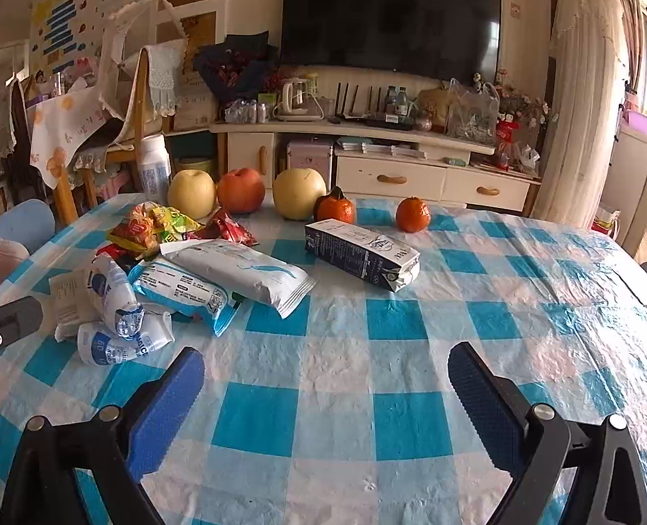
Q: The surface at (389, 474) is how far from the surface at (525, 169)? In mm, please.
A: 1711
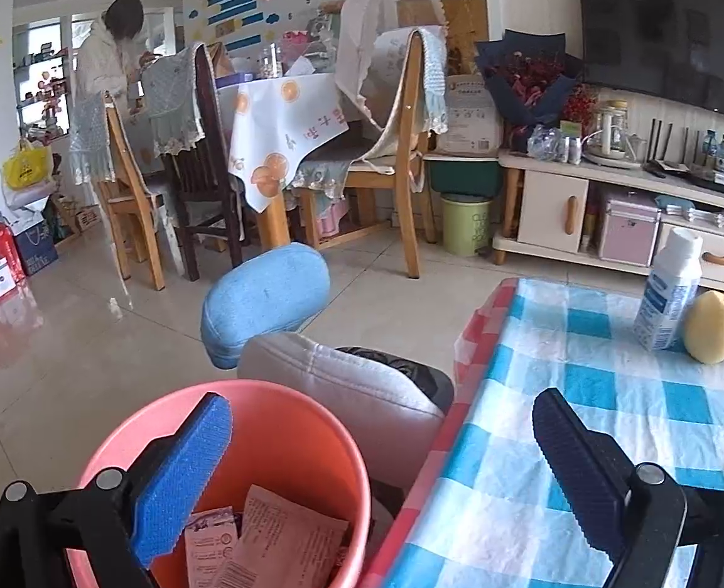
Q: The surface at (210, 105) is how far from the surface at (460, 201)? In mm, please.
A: 997
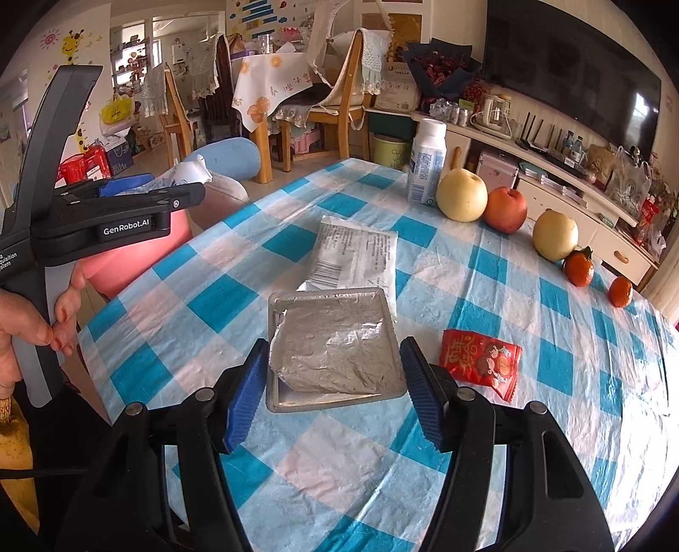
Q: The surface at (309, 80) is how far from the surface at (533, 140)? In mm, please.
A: 1328
